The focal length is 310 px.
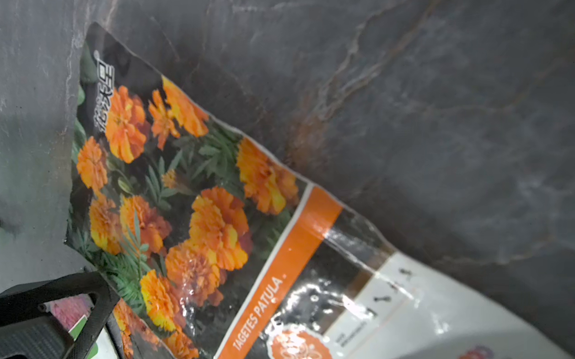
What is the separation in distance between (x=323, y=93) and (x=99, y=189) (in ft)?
0.362

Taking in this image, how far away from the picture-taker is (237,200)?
97 millimetres

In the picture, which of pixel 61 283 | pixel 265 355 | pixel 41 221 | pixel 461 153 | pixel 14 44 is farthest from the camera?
pixel 41 221

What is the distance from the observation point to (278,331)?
103mm

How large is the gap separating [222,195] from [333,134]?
0.039 meters

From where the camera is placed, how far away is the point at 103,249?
0.466ft

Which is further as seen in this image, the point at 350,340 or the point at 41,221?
the point at 41,221

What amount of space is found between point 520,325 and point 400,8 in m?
0.073

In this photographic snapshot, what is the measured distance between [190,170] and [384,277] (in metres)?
0.068

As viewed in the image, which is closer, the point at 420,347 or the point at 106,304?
the point at 420,347

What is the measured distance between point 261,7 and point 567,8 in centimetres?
6.7

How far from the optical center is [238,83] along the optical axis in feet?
0.344

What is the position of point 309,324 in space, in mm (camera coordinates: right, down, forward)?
(7, 44, 97)

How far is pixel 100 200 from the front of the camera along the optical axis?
5.29 inches

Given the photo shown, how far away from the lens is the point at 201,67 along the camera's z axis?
11.2 cm

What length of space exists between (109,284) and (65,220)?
90 mm

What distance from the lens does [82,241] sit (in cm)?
15.2

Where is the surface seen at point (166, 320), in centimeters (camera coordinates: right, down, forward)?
(-5.7, 6.2, 13.1)

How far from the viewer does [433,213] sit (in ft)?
0.270

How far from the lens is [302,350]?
100mm

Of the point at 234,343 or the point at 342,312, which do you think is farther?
the point at 234,343

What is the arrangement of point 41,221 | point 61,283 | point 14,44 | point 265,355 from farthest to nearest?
point 41,221, point 14,44, point 61,283, point 265,355

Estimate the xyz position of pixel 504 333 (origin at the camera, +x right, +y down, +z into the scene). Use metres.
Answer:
(0.050, 0.034, 0.079)
